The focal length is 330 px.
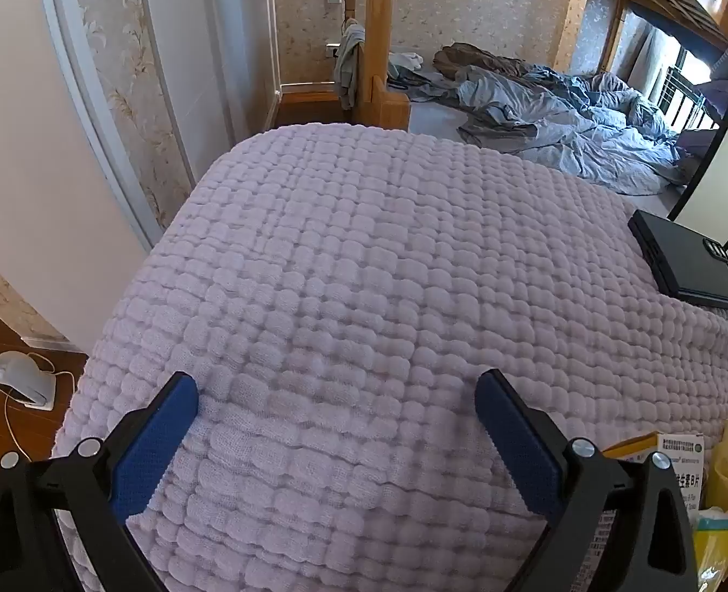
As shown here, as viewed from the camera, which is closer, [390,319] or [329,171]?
[390,319]

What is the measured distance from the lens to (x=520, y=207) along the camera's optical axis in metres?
0.174

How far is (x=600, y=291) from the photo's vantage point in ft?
0.475

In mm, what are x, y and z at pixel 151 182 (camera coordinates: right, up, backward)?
(-382, 208, -493)

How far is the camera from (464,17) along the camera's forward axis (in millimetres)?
1639

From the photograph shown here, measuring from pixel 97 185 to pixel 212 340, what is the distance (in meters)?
0.459

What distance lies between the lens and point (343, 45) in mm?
1237

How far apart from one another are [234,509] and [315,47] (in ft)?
8.302

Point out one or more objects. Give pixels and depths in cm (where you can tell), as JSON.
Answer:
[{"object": "lilac quilted cover", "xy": [349, 270], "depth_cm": 14.1}, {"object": "white appliance", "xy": [20, 376]}, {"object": "small yellow-and-white medicine box", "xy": [679, 470]}, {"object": "black phone", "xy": [685, 264]}]

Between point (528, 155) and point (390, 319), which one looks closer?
point (390, 319)

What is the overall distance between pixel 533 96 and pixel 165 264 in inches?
68.53

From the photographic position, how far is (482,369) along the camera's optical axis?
12.0cm

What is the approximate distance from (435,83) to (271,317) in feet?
5.113

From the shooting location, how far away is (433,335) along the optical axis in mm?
127

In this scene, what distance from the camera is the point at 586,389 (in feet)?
0.380

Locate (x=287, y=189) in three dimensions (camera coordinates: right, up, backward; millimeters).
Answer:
(-40, 57, -170)

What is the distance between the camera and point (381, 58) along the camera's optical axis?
2.544 ft

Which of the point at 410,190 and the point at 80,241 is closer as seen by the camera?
the point at 410,190
